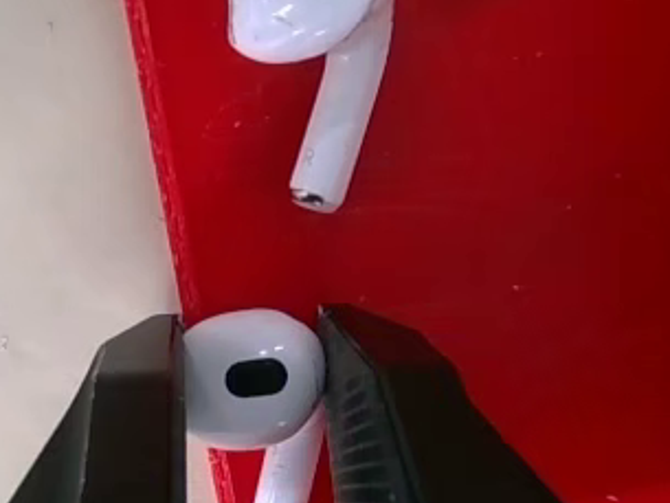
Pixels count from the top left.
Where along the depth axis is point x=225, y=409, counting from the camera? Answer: 9.3 centimetres
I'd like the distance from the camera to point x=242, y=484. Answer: 10.6 centimetres
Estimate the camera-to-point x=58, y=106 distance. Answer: 10.1 centimetres
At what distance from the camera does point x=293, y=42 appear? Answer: 9.1 centimetres
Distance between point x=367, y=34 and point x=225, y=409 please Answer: 4.3 centimetres
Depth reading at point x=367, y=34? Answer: 9.5 centimetres
